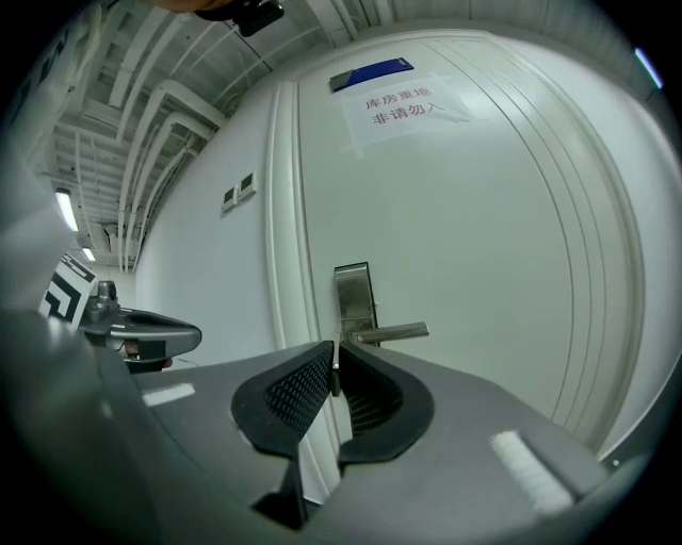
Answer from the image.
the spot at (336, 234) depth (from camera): 326 millimetres.
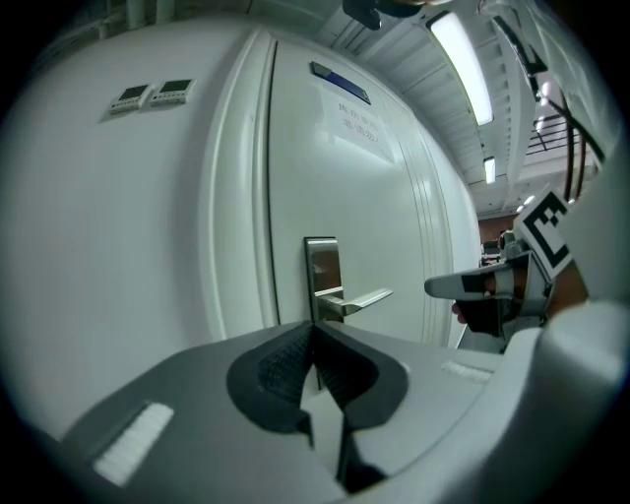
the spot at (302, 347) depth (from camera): 90 millimetres.
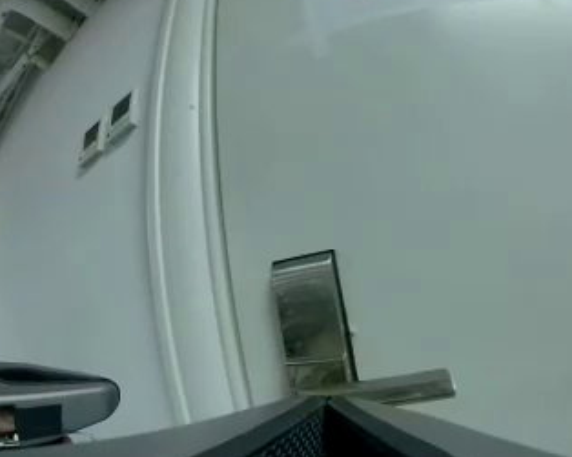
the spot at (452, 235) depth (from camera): 210 millimetres.
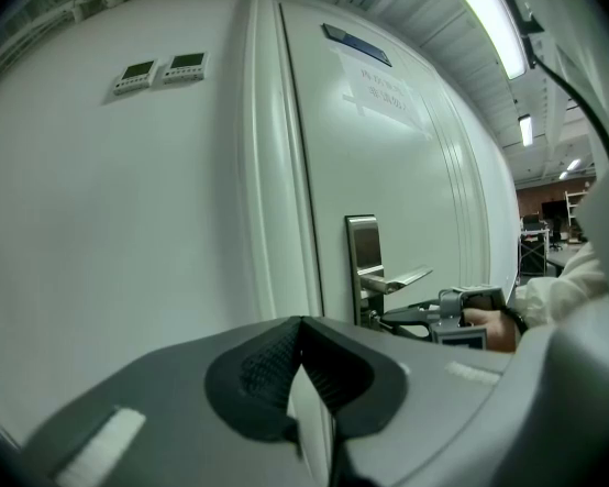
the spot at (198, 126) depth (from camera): 200 millimetres.
